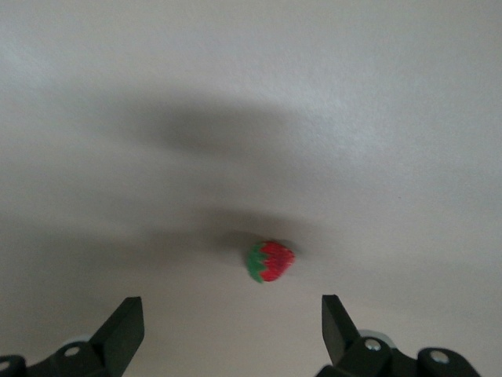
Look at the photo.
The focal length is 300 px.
| the berry near <271, 262> axial distance ahead of gripper | 5.6 cm. |
| TCP lateral offset to the berry near <271, 262> | Right 2.4 cm. |
